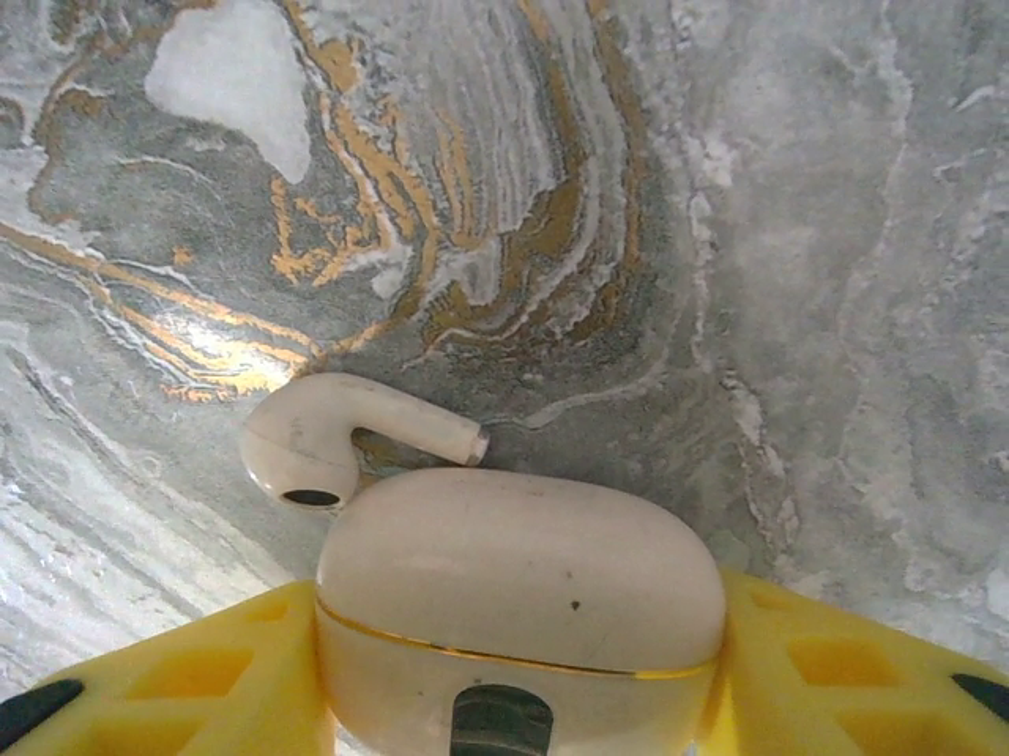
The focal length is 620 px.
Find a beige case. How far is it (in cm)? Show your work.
Pixel: (565, 591)
Endpoints: (319, 612), (724, 612)
Apparent size = 724 - 319 = 405 px
Real size: about 5.0 cm
Distance = focal length * real size / apparent size = 620 * 5.0 / 405 = 7.7 cm
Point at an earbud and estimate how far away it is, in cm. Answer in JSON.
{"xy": [300, 457], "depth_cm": 7.4}
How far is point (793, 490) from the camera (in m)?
0.087
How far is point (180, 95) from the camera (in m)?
0.074
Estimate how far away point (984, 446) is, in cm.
8.2
